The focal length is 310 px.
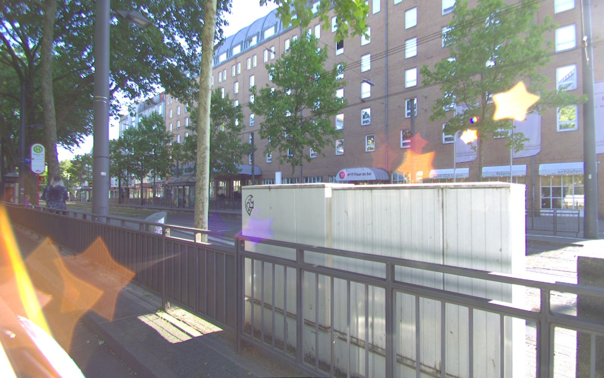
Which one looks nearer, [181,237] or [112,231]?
[112,231]

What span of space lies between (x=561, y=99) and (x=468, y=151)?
10.8 m

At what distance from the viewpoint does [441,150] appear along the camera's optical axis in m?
27.4

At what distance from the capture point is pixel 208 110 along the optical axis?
423 centimetres

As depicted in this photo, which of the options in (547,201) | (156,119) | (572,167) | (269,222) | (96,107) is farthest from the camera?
(156,119)

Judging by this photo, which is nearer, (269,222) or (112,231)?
(112,231)

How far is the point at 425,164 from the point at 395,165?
2.88m

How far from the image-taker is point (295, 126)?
21.4m

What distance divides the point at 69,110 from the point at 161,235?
18.8m

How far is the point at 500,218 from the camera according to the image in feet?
50.6

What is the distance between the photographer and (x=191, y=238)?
10.1m

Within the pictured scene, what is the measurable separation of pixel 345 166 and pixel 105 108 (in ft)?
97.2

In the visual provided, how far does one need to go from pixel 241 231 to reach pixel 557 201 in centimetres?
2789

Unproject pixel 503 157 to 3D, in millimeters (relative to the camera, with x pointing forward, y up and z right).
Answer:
(24240, 2316, 15957)

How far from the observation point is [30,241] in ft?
30.3

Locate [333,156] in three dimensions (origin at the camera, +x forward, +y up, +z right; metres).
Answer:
(35.42, 3.46, 4.11)

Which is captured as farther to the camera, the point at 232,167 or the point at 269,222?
the point at 232,167

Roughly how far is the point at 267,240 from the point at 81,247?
236 inches

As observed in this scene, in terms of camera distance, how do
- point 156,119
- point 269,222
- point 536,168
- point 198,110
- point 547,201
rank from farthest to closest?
1. point 156,119
2. point 547,201
3. point 536,168
4. point 269,222
5. point 198,110

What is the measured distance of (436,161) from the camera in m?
27.7

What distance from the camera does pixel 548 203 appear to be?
89.6 feet

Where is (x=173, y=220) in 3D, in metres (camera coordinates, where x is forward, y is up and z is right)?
(21.67, -2.14, -8.57)

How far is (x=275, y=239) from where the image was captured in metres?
11.4
